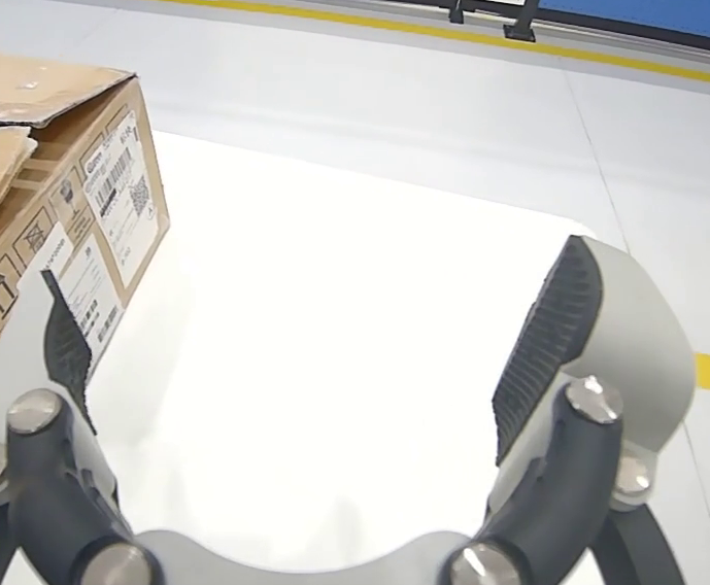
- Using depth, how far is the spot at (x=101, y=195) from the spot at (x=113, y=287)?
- Roughly 3.1in.
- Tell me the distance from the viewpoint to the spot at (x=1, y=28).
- Roughly 70.3in.
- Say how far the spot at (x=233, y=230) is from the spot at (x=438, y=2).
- Roughly 85.6in.
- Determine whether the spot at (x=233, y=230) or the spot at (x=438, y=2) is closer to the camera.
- The spot at (x=233, y=230).
